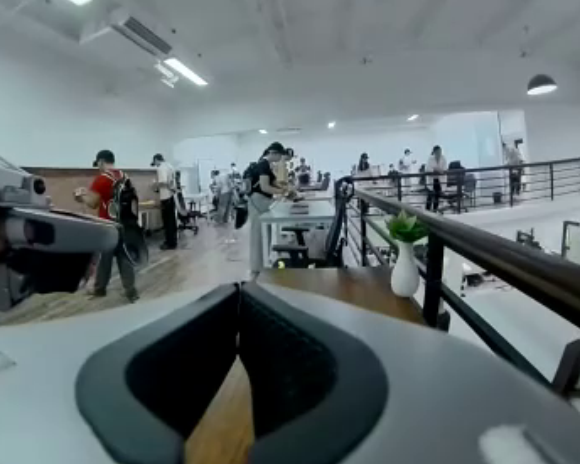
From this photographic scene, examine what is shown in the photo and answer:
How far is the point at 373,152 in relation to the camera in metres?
5.030

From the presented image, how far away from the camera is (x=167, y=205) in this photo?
3.690 m

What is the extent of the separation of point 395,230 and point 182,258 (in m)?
3.237

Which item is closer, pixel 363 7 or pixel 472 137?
pixel 363 7

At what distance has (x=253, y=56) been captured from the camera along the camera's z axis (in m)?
3.585

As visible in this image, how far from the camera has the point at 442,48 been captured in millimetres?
3797

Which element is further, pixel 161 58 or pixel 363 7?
pixel 363 7

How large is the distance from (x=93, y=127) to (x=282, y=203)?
3.040m

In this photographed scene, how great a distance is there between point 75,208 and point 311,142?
433.7 centimetres

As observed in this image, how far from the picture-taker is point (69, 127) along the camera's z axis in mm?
2474

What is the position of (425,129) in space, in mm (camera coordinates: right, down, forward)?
(2936, -2000, 4878)

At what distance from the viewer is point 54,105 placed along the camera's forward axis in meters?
2.155

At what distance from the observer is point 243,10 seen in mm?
2378

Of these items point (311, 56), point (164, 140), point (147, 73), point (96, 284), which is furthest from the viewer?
point (164, 140)

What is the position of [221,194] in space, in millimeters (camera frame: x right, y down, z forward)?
(-1337, -702, 4866)

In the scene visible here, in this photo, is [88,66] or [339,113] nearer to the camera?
[88,66]

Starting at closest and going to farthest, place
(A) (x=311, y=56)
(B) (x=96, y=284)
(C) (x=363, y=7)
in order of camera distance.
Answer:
(B) (x=96, y=284)
(C) (x=363, y=7)
(A) (x=311, y=56)

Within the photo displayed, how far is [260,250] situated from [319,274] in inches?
64.71

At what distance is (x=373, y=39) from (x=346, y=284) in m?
4.464

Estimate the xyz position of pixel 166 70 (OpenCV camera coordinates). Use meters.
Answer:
(-1.625, -2.095, 2.641)

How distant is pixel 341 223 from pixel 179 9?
303.4 cm

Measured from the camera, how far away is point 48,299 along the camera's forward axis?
190.0 cm

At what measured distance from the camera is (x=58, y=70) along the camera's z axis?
2.022 meters
